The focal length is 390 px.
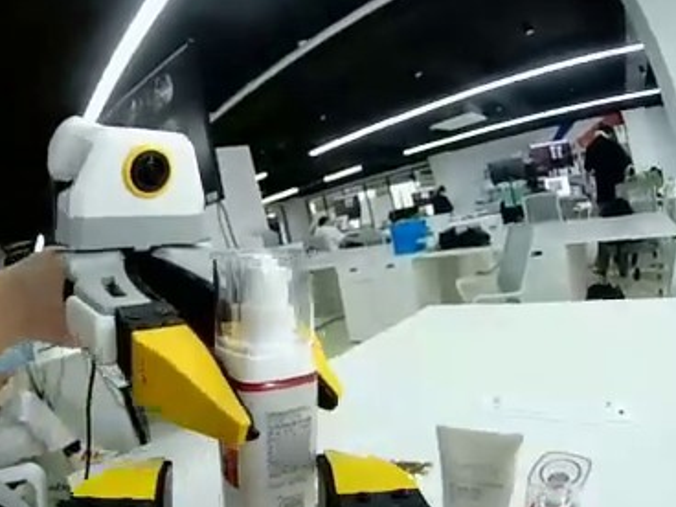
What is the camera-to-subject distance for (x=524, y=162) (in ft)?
16.20

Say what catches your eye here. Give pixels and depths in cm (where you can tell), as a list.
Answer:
- small clear bottle (550,506)
- white tube (476,484): 21.3 cm
- white pump bottle (272,474): 10.5 cm

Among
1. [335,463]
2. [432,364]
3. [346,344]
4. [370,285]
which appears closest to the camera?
[335,463]

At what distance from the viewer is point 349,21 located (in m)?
2.76

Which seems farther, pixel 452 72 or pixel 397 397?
pixel 452 72

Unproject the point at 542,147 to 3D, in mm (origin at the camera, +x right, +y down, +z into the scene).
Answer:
(2875, -1458, 4684)

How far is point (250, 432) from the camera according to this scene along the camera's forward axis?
0.10m

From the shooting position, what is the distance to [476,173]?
5.67m

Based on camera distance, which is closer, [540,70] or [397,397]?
[397,397]

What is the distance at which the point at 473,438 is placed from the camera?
21.7cm

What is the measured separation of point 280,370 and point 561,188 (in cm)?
541.7

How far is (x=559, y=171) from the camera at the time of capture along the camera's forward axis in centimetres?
451.6

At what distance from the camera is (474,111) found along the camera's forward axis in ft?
18.06

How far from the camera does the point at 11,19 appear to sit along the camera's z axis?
4.522 ft

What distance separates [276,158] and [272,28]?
2932 millimetres

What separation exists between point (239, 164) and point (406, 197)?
8.190 ft

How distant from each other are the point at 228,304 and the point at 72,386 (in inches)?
76.14

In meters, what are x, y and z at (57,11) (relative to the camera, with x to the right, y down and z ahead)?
(-1.547, -1.560, 1.567)
